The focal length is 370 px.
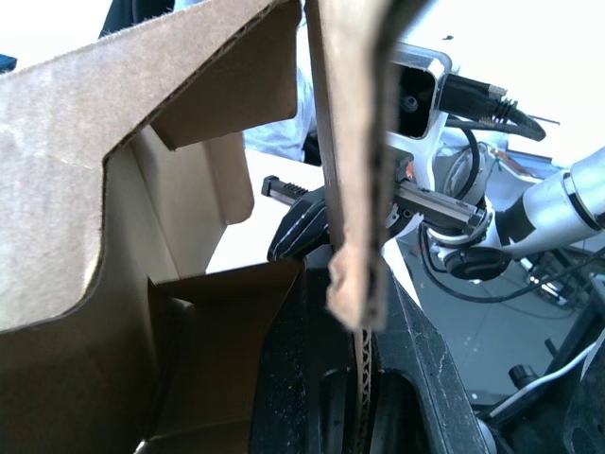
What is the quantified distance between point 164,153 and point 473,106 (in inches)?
5.76

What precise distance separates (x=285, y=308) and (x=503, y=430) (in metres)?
0.599

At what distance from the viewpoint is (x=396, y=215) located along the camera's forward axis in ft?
0.709

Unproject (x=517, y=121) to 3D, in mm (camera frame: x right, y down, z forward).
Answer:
(100, -49, 172)

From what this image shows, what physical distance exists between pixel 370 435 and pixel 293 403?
17 millimetres

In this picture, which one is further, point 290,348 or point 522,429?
point 522,429

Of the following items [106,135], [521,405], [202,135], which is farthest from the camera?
[521,405]

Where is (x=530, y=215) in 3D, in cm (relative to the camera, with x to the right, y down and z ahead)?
(21.4, -1.1, 34.6)

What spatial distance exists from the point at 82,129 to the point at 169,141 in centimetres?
12.2

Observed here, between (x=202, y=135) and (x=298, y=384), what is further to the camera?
(x=202, y=135)

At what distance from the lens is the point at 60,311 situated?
50mm

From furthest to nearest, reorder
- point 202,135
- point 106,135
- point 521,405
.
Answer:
point 521,405, point 202,135, point 106,135

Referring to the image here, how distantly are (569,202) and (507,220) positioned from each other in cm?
5.9

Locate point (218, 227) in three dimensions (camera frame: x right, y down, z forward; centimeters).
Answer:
(-5.7, 0.1, 25.2)

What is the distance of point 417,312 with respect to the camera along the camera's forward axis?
7.4cm

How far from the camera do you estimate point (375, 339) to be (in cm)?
6.5

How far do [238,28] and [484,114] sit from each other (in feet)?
0.514

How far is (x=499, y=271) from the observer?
15.21 inches

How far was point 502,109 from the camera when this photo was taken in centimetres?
17.0

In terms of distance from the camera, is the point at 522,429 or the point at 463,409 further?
the point at 522,429

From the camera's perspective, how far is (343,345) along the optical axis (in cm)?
6.3

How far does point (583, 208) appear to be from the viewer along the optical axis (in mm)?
306

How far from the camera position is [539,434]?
0.493 metres
